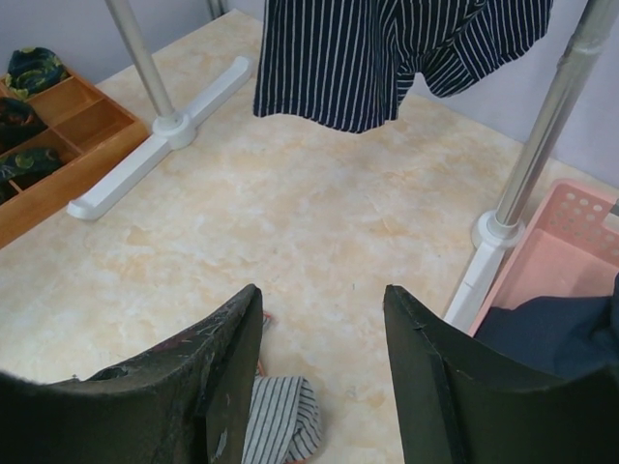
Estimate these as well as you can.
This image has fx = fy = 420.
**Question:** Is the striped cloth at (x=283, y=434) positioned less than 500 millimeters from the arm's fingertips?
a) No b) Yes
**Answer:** b) Yes

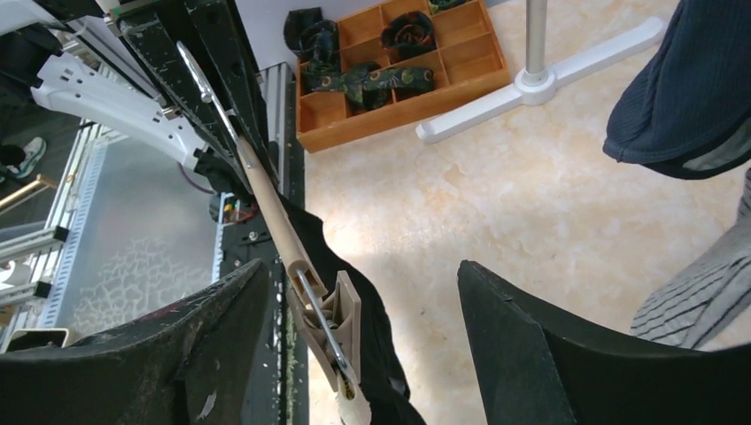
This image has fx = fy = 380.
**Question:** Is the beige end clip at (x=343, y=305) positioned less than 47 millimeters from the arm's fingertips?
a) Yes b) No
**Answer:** a) Yes

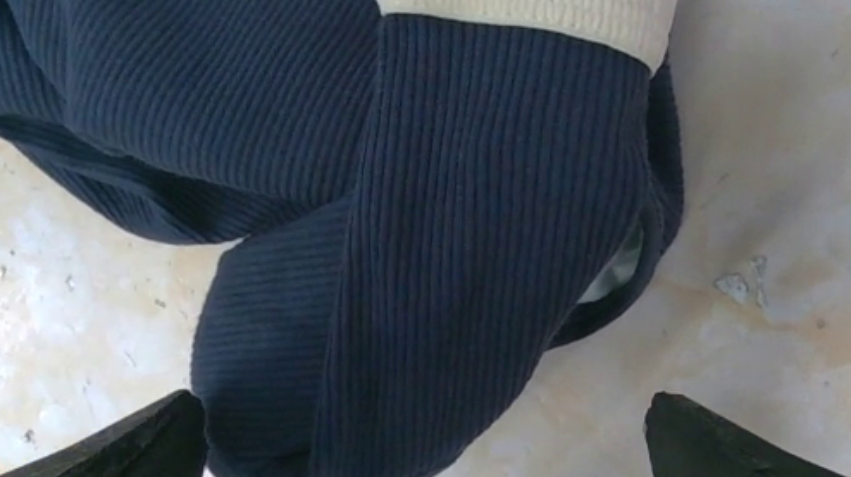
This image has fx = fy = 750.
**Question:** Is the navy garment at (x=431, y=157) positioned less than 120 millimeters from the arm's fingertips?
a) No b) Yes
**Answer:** b) Yes

